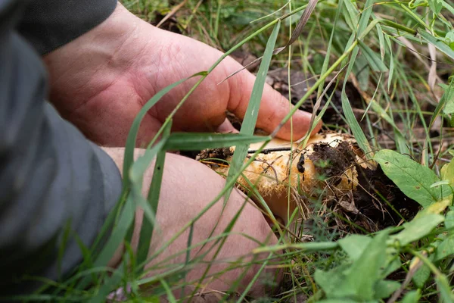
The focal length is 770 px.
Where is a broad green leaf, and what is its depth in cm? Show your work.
Location: (208, 141)
Edge pixels: (166, 142), (268, 138)
Span in the image = √((268 - 166)² + (142 - 138)²) = 102 px
Physical span ≈ 5.4 cm
Depth = focal length × physical span / span in the image = 770 × 5.4 / 102 = 40.8 cm
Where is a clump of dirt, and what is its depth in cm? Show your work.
Location: (365, 195)
Edge pixels: (313, 148), (397, 223)
Span in the image = √((397 - 313)² + (223 - 148)²) = 113 px
Physical span ≈ 7.6 cm
Depth = focal length × physical span / span in the image = 770 × 7.6 / 113 = 51.8 cm
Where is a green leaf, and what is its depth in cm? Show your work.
Location: (253, 106)
Edge pixels: (225, 200), (278, 21)
Span in the image = √((278 - 225)² + (200 - 21)²) = 187 px
Physical span ≈ 11.4 cm
Depth = focal length × physical span / span in the image = 770 × 11.4 / 187 = 46.9 cm
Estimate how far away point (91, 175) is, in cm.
40.0
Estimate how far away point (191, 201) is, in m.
0.45
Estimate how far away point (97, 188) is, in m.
0.40
